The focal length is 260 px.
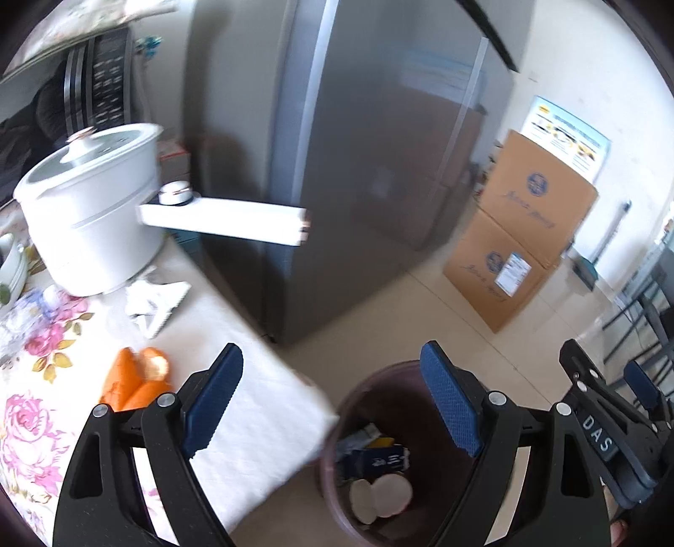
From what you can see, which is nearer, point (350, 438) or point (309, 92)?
point (309, 92)

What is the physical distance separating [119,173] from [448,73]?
1.704ft

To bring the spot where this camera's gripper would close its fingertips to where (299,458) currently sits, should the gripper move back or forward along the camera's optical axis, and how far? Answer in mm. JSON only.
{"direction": "forward", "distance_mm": 61}

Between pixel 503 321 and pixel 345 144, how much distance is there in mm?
786

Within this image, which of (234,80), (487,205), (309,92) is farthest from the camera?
(487,205)

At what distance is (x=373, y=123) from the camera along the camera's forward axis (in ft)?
0.99

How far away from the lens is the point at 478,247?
2.576ft

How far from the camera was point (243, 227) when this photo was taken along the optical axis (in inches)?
10.58

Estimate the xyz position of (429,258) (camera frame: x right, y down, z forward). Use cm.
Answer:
(39.5, -7.9, 99.2)

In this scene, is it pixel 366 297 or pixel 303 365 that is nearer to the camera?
pixel 303 365

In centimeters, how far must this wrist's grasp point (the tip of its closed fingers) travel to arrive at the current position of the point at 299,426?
13.5

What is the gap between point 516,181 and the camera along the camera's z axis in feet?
1.99

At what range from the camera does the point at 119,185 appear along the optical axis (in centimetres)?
20.2

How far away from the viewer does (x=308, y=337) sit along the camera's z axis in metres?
0.64

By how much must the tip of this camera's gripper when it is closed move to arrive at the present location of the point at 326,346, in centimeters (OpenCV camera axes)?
(-1.4, 13.6, 50.1)

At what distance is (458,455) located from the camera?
32.5 cm

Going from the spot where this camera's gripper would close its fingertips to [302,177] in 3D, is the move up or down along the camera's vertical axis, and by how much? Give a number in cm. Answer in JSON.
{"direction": "up", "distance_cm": 15.4}

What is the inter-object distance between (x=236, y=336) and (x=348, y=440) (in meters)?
0.32

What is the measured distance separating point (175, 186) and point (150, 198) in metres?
0.04

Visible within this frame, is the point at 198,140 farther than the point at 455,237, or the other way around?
the point at 455,237

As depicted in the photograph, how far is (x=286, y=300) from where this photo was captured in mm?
441

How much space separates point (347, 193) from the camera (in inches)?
14.46

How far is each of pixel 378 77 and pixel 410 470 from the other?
691 mm

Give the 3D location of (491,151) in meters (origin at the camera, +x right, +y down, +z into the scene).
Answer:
(0.591, -0.470, 0.744)

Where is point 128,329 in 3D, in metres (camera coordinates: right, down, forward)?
(-0.243, 0.061, 0.236)

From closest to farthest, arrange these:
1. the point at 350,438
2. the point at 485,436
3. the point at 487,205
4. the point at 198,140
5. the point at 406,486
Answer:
the point at 485,436 → the point at 406,486 → the point at 350,438 → the point at 198,140 → the point at 487,205

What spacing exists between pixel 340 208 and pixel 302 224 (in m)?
0.13
